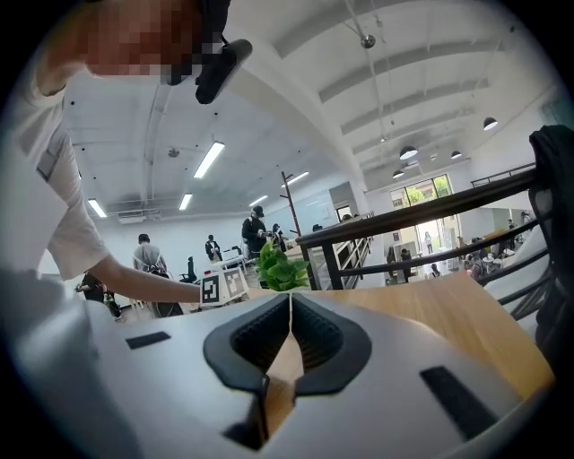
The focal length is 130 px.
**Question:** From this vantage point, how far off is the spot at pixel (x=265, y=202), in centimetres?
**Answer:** 704.6 cm

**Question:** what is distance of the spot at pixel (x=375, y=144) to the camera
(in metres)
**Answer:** 4.170 m

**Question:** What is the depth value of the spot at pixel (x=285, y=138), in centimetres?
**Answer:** 356.1 cm

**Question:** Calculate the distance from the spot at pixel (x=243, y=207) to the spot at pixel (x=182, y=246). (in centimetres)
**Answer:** 348.2 cm

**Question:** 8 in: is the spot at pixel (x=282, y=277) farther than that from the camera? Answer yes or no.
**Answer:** yes

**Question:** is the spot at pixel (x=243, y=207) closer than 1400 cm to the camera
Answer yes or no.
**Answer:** yes

